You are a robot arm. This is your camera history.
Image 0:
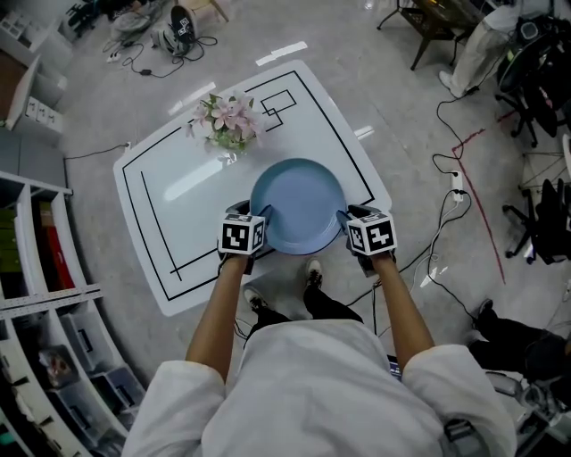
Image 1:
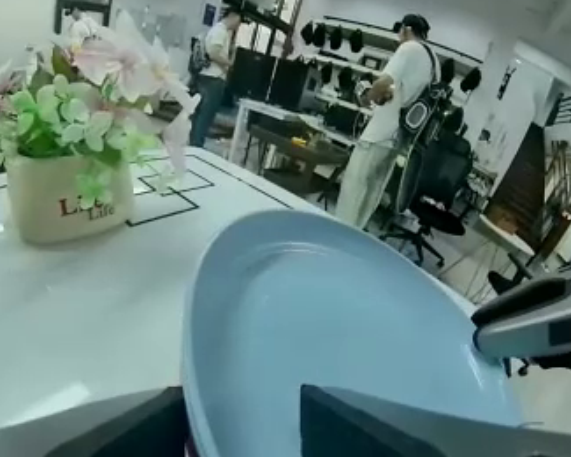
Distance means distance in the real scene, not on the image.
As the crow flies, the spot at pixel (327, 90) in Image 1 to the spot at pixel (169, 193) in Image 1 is 10.2 ft.
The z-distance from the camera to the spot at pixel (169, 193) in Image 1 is 1.1 ft.
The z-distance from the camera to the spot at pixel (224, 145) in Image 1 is 12.1 ft.
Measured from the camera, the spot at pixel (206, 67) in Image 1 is 8.0 ft away.
